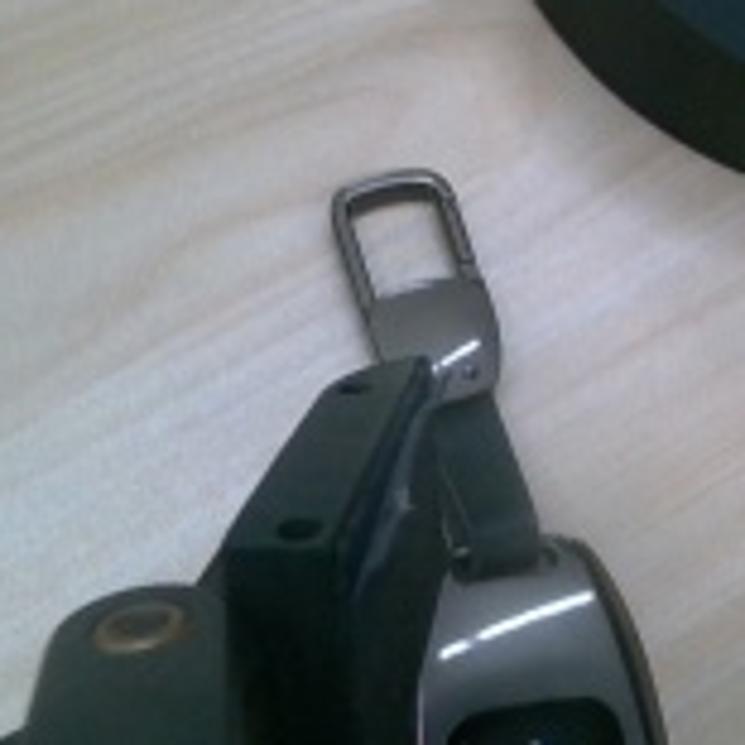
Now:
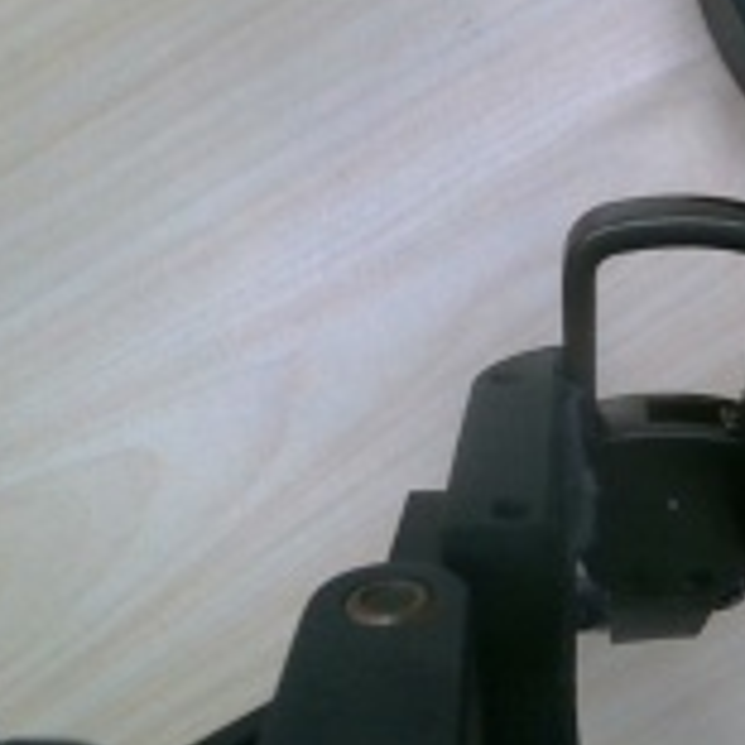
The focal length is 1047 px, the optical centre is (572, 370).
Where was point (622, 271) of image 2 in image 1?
[382, 231]
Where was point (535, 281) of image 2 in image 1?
[265, 234]
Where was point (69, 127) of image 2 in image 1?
out of view
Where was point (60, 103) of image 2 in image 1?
out of view
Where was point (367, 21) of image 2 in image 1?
out of view
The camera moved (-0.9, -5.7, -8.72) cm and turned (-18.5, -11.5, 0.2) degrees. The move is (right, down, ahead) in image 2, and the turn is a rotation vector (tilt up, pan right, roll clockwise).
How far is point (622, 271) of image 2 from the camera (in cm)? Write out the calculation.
Match in image 1: (382, 231)
Lens distortion: small
With the camera's turn undone = (382, 231) rotated by (18.5, 11.5, -0.2) degrees = (587, -137)
Parallax in y = -137 - 271 = -408 px
Pixels from centre = -137 - 370 = -507 px
Depth = (focal length × move down - pixels from centre × move ahead) / parallax = (1047 × (-5.7) - (-507) × (-8.72)) / (-408) = (-5967.9 - 4421.04) / (-408) = -10388.94 / (-408) = 25.5 cm
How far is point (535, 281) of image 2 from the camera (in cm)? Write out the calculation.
Match in image 1: (265, 234)
Lens distortion: small
With the camera's turn undone = (265, 234) rotated by (18.5, 11.5, -0.2) degrees = (465, -125)
Parallax in y = -125 - 281 = -406 px
Pixels from centre = -125 - 370 = -495 px
Depth = (focal length × move down - pixels from centre × move ahead) / parallax = (1047 × (-5.7) - (-495) × (-8.72)) / (-406) = (-5967.9 - 4316.4) / (-406) = -10284.3 / (-406) = 25.3 cm
